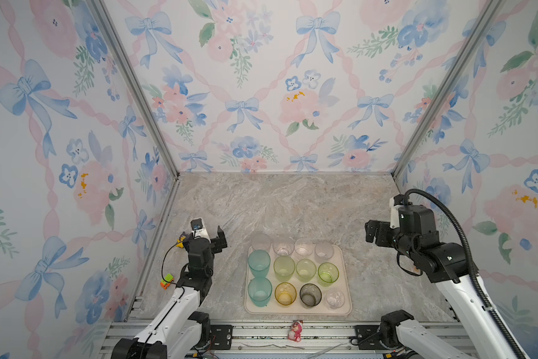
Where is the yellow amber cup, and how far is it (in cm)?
(286, 293), 84.0 cm
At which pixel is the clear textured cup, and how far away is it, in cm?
(262, 242), 94.7 cm
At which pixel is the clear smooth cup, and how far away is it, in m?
(285, 246), 0.909 m
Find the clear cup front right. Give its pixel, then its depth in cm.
(340, 232), 102.1 cm
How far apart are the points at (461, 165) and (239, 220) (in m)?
0.905
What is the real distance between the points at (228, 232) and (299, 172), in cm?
52.9
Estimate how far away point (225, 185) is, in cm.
119.9
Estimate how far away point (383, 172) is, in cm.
130.0
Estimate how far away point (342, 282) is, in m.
0.876
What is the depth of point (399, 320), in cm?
65.2
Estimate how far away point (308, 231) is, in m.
1.023
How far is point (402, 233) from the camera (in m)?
0.542
